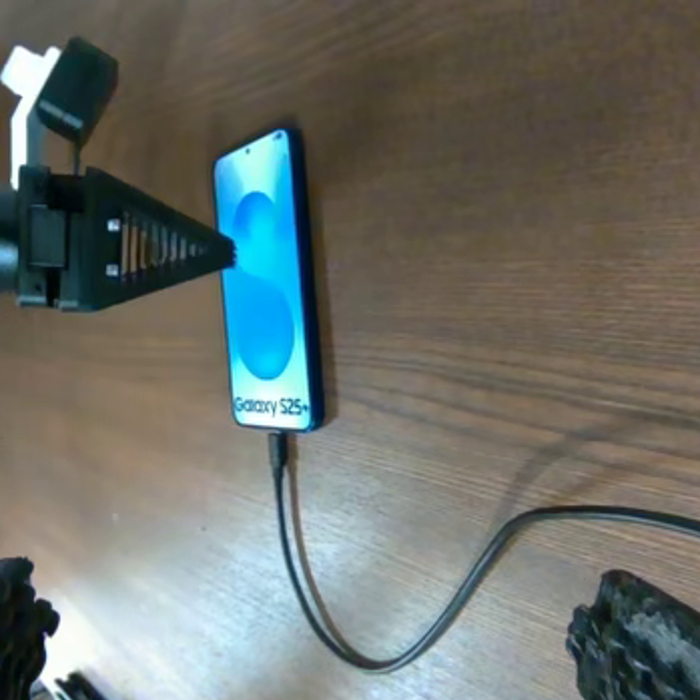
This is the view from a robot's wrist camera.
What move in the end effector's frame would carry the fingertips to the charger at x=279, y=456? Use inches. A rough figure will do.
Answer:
1 left, then 5 down, then 9 forward
